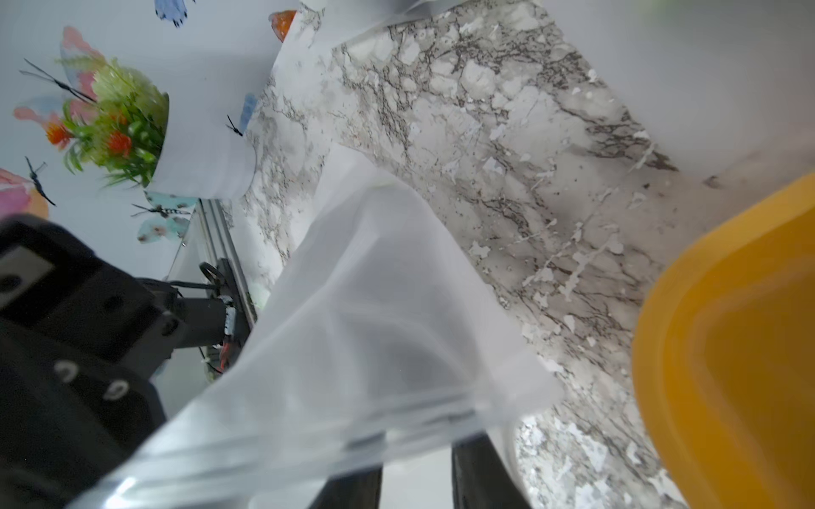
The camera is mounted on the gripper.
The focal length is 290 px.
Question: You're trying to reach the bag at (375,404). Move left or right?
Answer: left

